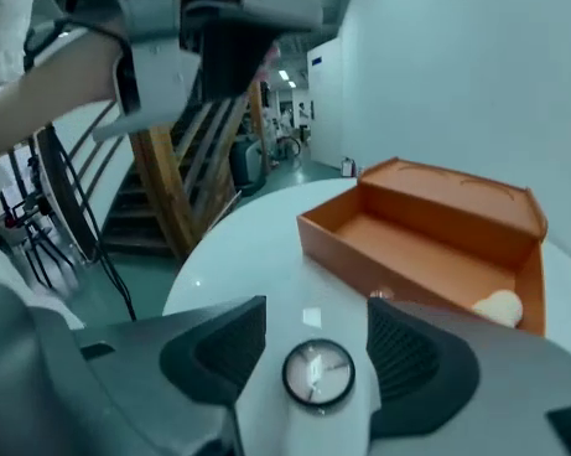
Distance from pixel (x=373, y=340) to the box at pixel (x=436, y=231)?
19.0 cm
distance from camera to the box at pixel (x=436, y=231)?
19.3 cm
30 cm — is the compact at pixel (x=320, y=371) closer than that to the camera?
Yes
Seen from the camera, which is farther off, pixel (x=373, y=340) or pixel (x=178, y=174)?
Pixel (x=178, y=174)
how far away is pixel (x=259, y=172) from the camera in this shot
248.6 cm
